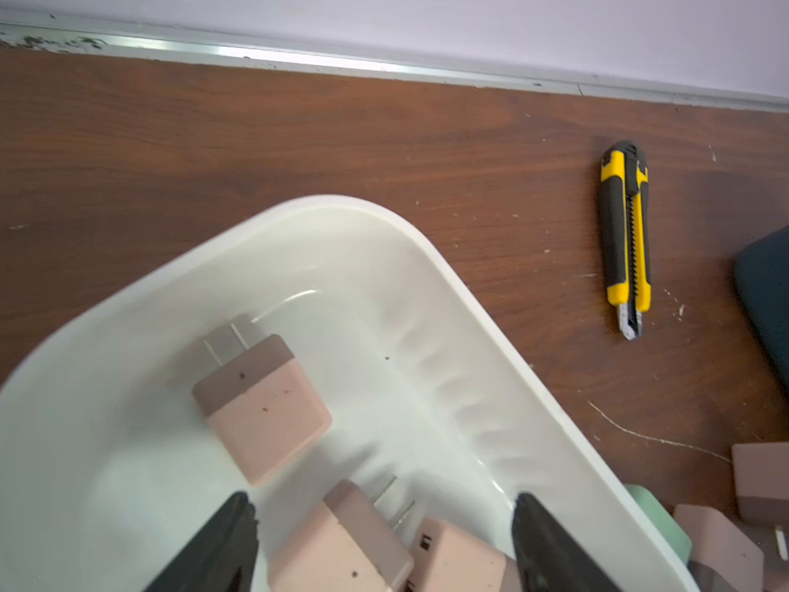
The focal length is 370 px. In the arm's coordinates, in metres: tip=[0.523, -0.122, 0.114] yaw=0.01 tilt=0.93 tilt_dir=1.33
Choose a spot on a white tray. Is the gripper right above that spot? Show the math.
White tray: at (88, 417)
Going straight down, the gripper lands at: (318, 486)
Gap right in the image ≈ -0.088 m
Gap up in the image ≈ 0.023 m
Image right, in the arm's axes = (cos(yaw), sin(yaw)) = (cos(0.01), sin(0.01)) = (1.000, 0.010)
Image up, in the arm's axes = (-sin(yaw), cos(yaw)) = (-0.010, 1.000)
Move = gap right × image right + gap up × image up = -0.088 × (1.000, 0.010) + 0.023 × (-0.010, 1.000) = (-0.088, 0.022) m
Goal = tip + move = (0.523, -0.122) + (-0.088, 0.022) = (0.435, -0.100) m
Distance to move = √((-0.088)² + 0.022²) = 0.091 m
Lined up (within 0.02 m)? 0.091 ≥ 0.02, so no
